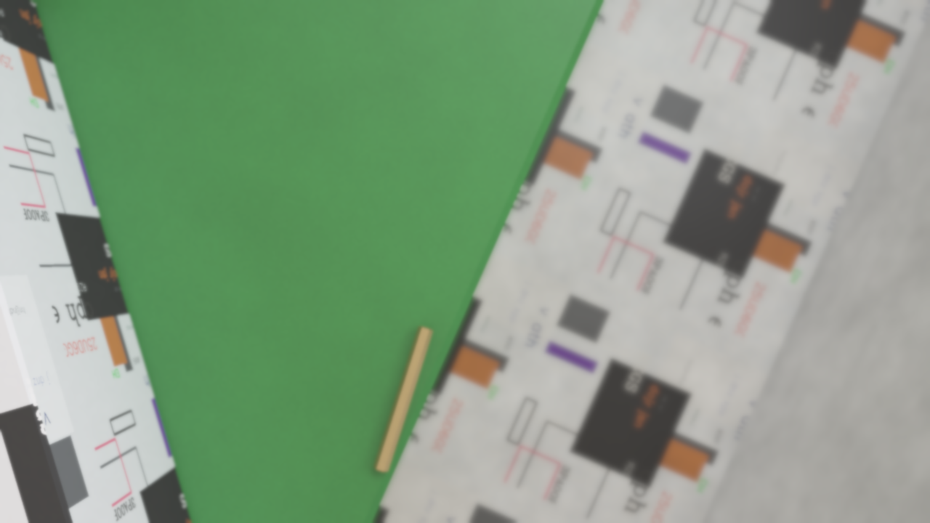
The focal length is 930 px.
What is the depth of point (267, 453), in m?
0.221
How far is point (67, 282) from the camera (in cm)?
19.2
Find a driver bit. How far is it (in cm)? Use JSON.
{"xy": [402, 399], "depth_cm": 21.8}
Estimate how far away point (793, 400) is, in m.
0.853
